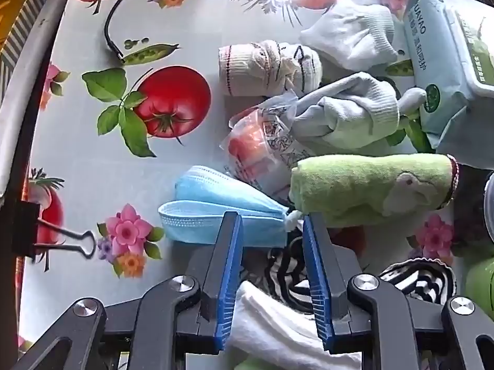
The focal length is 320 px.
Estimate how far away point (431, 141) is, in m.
0.24
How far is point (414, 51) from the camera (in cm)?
26.6
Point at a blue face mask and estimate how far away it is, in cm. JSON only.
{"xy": [206, 194], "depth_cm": 21.0}
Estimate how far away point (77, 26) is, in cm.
26.8
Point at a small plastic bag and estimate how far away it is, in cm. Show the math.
Location: (261, 149)
Edge pixels: (246, 182), (294, 94)
Apparent span = √((294 − 246)² + (182 − 94)²) = 100 px
Real span ≈ 7.1 cm
Distance from the camera = focal length × real span / apparent span = 320 × 7.1 / 100 = 22.7 cm
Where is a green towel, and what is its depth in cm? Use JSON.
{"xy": [351, 189], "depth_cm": 19.1}
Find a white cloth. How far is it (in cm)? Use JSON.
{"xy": [267, 330], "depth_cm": 17.5}
